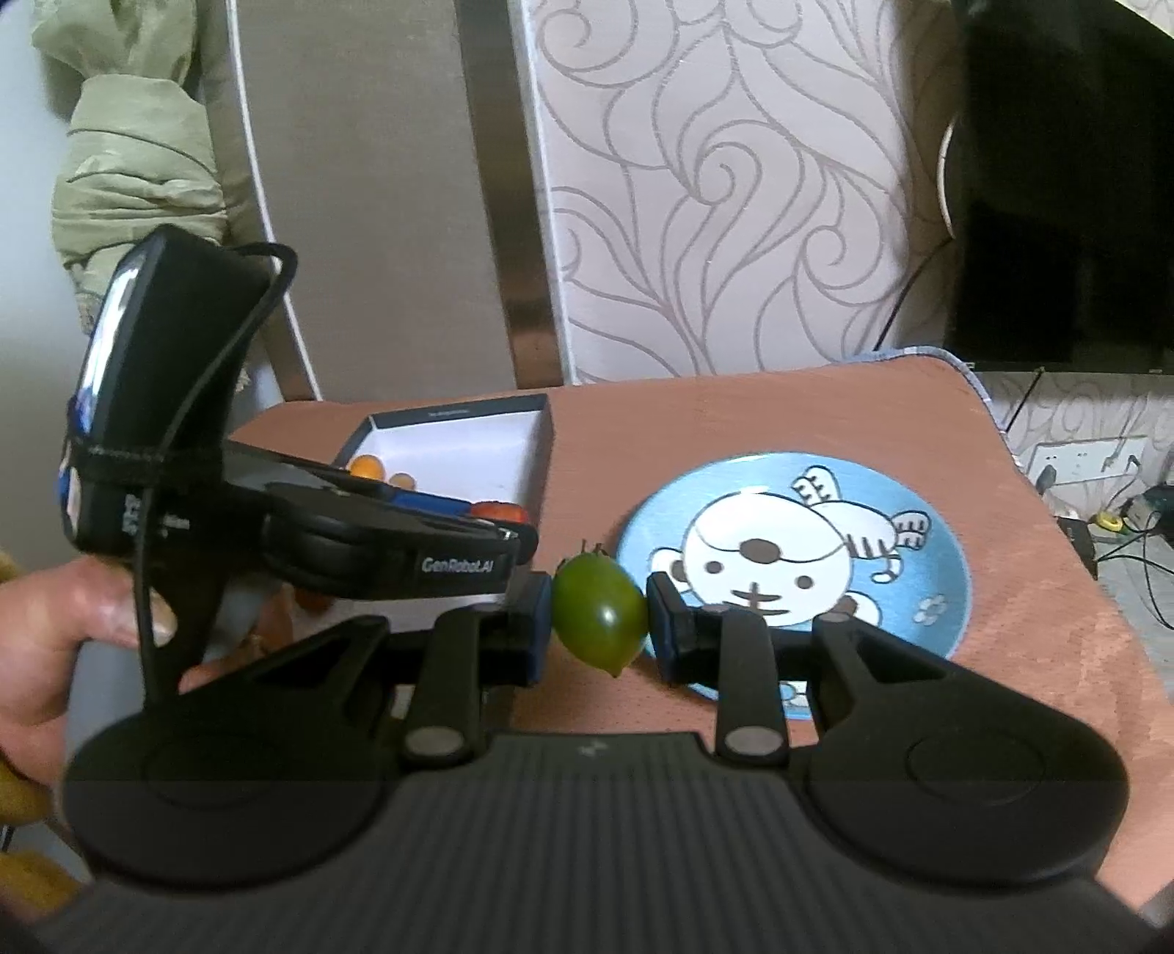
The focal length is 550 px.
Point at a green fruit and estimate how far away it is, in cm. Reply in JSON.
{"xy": [596, 604], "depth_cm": 13.3}
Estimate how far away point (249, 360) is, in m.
0.63
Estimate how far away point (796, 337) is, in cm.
62.9
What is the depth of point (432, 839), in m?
0.04
